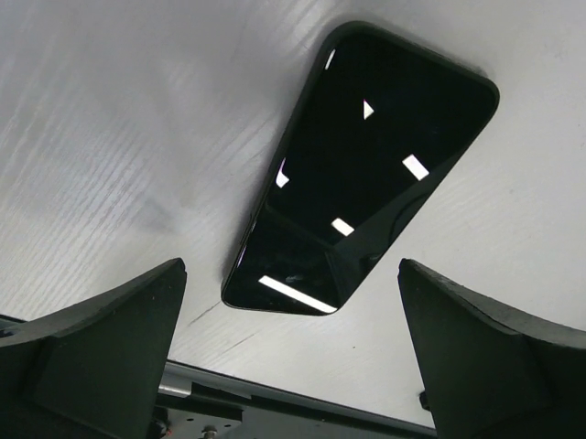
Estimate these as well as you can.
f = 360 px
Seen from the camera, the phone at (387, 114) lies at a depth of 127 mm.
Aligning the TCP with the phone requires a shift to the right.
